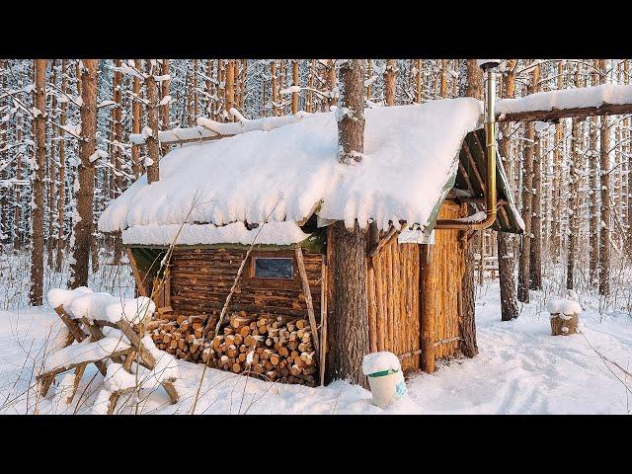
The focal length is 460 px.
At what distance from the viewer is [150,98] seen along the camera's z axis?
32.0 feet

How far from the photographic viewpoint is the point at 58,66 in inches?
846

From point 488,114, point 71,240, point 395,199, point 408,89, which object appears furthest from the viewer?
point 408,89

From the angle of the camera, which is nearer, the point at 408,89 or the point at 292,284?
the point at 292,284

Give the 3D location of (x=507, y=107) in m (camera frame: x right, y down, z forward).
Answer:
(2.99, -2.03, 7.22)

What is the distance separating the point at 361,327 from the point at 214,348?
2.52 metres

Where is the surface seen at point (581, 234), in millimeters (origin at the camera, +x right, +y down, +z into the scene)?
(18581, -173, 32344)

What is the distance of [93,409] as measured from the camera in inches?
177

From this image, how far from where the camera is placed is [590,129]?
57.9 ft

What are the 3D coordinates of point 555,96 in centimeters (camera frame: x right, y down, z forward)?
(351, -206, 676)

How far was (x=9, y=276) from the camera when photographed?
15992 millimetres

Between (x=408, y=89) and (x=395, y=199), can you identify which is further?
(x=408, y=89)

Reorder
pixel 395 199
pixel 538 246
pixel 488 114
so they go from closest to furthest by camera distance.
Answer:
pixel 395 199, pixel 488 114, pixel 538 246

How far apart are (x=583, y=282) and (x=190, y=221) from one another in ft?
50.3

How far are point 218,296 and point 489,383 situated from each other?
455 centimetres

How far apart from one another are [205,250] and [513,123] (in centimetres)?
945

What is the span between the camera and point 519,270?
13.7 m

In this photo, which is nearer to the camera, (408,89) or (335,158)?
(335,158)

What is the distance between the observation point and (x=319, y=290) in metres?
6.76

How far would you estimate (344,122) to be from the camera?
6895mm

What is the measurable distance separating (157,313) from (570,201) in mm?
14083

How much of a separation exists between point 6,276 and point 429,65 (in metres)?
22.8

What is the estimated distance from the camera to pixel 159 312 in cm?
834
